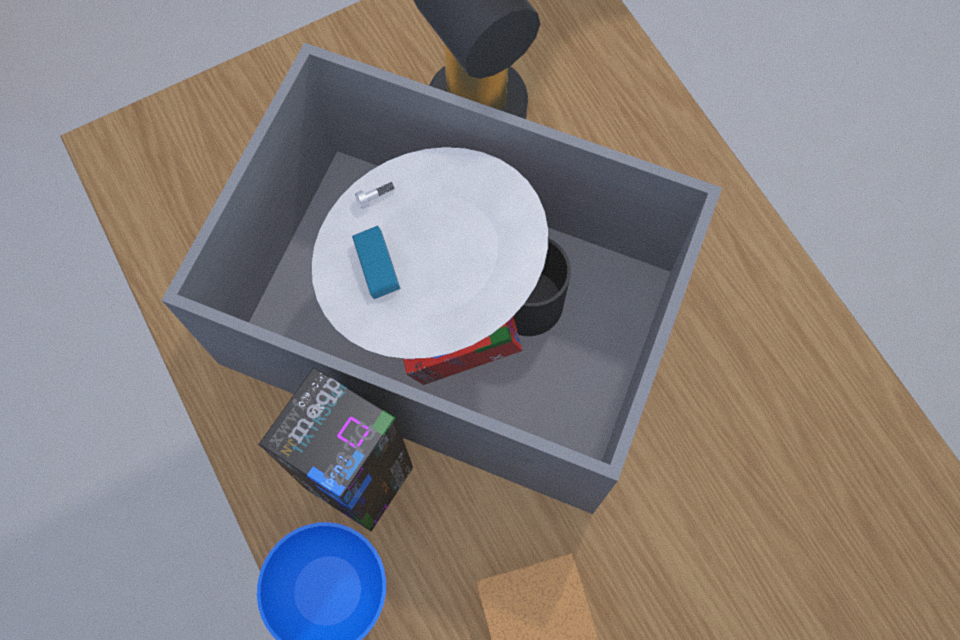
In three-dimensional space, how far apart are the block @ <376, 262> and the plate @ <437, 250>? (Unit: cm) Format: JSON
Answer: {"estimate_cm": 5.3}
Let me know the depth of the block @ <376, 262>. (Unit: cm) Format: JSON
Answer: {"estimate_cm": 79.0}
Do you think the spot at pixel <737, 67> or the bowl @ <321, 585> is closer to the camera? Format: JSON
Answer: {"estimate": "bowl @ <321, 585>"}
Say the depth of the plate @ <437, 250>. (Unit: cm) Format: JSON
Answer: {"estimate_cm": 80.2}
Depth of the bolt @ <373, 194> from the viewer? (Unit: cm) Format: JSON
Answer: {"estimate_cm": 82.2}
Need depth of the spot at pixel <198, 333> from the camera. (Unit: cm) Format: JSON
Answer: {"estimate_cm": 80.5}
